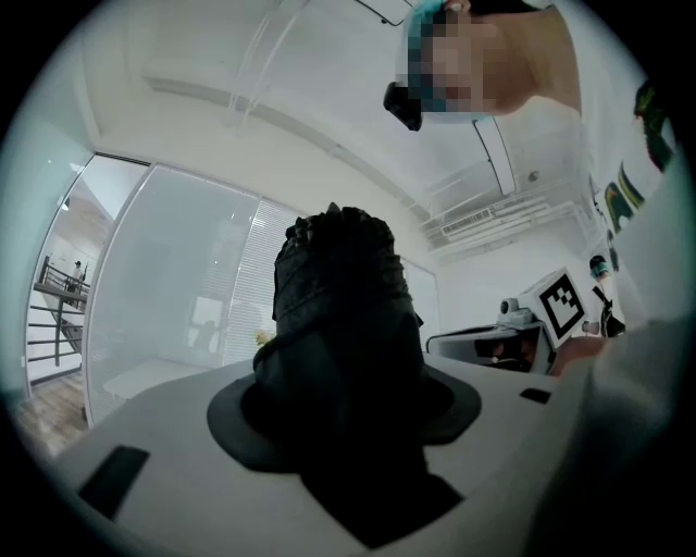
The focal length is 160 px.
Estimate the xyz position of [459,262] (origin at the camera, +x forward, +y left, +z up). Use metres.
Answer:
(3.056, -2.329, 0.298)

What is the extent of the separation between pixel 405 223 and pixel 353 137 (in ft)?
5.516

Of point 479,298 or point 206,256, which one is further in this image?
point 479,298

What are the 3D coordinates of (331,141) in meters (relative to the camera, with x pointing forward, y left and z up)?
(1.856, 0.234, 1.837)

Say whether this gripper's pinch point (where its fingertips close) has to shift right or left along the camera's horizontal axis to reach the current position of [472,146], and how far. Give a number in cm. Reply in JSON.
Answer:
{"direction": "right", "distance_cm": 169.6}

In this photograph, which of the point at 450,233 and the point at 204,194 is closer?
the point at 204,194

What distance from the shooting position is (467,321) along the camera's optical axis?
2.634m

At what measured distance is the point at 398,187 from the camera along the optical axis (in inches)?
102.43

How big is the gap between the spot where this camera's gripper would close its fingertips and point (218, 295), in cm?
129.9

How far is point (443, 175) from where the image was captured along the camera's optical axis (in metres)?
2.153

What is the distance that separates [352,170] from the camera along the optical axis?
7.415ft

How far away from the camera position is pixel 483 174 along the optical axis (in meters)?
1.942

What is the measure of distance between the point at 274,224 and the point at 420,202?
2.503 m

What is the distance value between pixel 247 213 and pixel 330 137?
1.457 meters

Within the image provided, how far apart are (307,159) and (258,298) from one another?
173.9cm

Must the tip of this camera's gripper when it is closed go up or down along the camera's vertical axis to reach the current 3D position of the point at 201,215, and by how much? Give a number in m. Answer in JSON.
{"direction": "up", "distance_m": 0.537}

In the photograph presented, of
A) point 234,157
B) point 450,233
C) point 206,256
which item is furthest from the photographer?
point 450,233

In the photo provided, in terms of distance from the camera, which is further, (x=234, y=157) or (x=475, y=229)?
(x=475, y=229)

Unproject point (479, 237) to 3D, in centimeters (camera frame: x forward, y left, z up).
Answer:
(258.3, -246.9, 74.3)

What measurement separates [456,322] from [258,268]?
3.326 meters

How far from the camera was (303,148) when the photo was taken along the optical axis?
175.6 cm

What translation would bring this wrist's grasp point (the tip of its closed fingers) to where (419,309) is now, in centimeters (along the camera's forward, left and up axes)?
(235.9, -112.0, -46.7)

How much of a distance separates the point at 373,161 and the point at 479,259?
8.901 ft

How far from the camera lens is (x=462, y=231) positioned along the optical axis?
9.017 feet

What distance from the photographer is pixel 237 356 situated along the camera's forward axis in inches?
38.33

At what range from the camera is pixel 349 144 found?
179.8 cm

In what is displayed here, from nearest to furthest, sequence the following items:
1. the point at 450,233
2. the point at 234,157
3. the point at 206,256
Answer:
the point at 206,256, the point at 234,157, the point at 450,233
